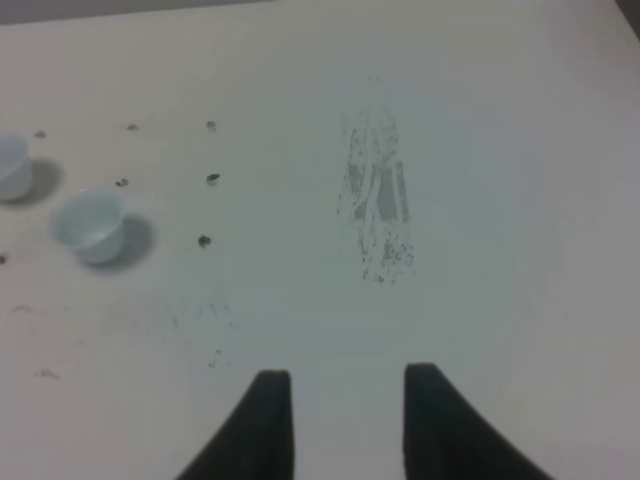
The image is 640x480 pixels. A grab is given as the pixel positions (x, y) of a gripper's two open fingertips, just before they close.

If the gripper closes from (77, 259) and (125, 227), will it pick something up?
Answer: No

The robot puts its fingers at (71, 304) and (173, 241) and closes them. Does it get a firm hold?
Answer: No

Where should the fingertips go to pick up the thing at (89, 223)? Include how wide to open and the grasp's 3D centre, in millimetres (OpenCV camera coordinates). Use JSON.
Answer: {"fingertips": [[45, 269], [153, 215]], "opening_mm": 85, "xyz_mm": [-162, -1, 451]}

